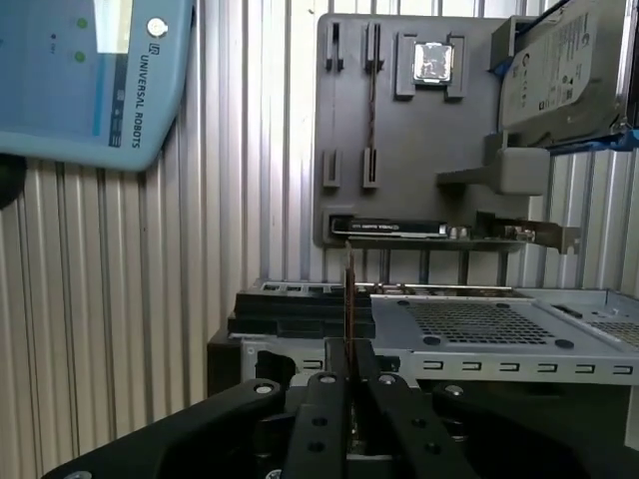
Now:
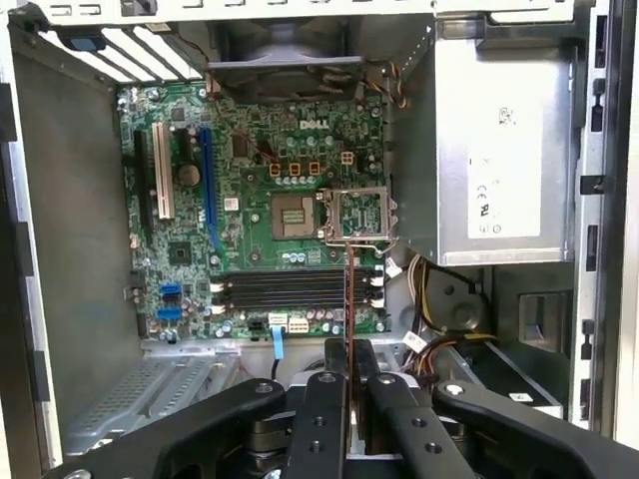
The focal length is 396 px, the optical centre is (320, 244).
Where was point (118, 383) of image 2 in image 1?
out of view
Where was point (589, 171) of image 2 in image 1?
out of view
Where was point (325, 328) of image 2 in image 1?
out of view
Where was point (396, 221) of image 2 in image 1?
hidden
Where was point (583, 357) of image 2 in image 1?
out of view
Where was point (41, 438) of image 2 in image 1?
out of view
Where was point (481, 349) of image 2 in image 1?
out of view
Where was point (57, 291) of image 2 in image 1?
out of view
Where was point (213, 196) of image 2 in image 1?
hidden
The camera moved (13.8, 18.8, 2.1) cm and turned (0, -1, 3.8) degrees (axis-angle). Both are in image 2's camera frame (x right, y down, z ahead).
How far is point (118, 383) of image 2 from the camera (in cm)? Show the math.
In image 1: out of view, so can't triangulate
Depth ≈ 34.1 cm
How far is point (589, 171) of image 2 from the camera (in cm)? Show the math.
In image 1: out of view, so can't triangulate
Depth ≈ 21.8 cm
